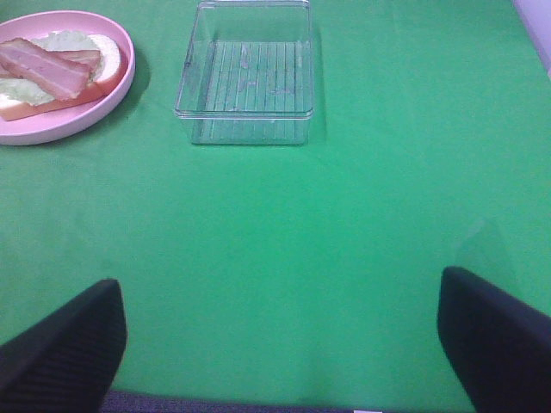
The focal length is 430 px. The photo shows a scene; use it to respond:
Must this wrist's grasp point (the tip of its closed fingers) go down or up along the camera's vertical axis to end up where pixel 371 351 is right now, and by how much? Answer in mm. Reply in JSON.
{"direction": "down", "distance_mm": 88}

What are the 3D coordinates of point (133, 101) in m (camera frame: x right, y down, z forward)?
(-0.159, -0.101, 0.482)

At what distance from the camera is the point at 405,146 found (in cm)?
43.7

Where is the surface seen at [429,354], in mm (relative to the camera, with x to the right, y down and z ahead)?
(113, 121, 321)

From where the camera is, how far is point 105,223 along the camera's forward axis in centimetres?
39.0

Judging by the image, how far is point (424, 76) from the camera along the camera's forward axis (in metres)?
0.50

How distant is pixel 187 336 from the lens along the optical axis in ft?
1.09

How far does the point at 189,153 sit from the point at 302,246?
15.4 cm

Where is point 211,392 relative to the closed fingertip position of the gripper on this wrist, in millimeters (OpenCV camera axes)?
(-46, 112, 188)

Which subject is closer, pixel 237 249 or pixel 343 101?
pixel 237 249

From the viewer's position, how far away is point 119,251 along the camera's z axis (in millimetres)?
373

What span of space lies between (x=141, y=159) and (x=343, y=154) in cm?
20.2

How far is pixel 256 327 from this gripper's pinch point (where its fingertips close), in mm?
227

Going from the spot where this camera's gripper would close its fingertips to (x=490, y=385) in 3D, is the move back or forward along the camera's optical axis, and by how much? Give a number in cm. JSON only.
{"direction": "back", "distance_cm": 2.4}

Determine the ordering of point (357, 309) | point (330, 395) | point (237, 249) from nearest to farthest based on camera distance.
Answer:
1. point (330, 395)
2. point (357, 309)
3. point (237, 249)

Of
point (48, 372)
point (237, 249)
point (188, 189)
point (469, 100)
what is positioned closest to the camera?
point (48, 372)

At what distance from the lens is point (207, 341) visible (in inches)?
12.95

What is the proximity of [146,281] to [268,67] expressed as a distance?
28.8cm

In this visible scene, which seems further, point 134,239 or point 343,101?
point 343,101

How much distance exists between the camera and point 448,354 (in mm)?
116

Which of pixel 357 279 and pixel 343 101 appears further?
pixel 343 101

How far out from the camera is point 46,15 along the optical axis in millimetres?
532

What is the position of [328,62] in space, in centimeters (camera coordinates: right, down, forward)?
(6.3, -15.5, 51.6)

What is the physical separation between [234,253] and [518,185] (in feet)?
0.89

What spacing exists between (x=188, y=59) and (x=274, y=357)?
30.0 cm

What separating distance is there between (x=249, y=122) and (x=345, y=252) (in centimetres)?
15.6

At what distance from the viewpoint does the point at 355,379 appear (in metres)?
0.31
